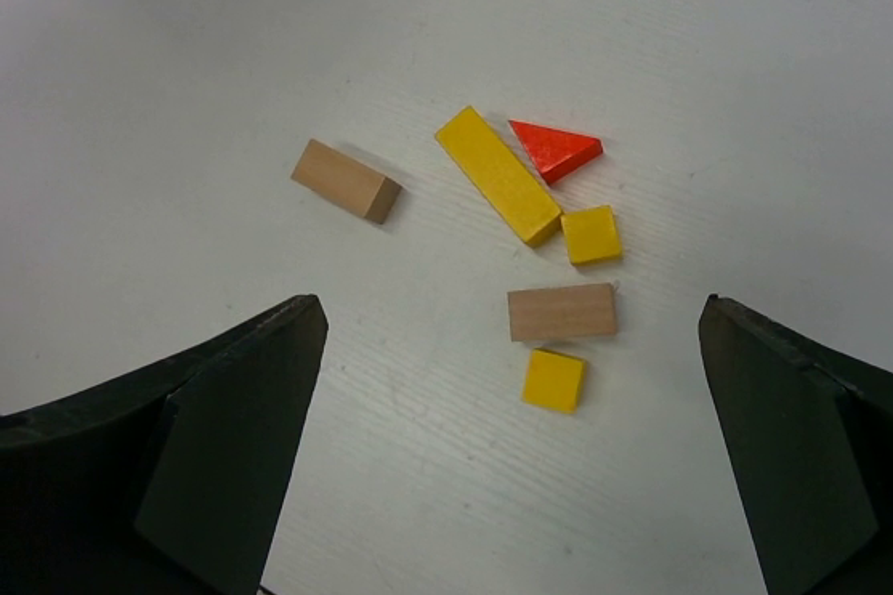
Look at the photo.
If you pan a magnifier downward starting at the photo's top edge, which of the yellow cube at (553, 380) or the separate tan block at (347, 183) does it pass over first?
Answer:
The separate tan block
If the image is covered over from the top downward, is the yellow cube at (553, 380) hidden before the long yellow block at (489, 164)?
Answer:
No
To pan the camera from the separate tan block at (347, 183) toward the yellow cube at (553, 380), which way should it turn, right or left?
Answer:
Right
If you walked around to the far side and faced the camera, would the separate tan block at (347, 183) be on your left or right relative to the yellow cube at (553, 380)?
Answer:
Right
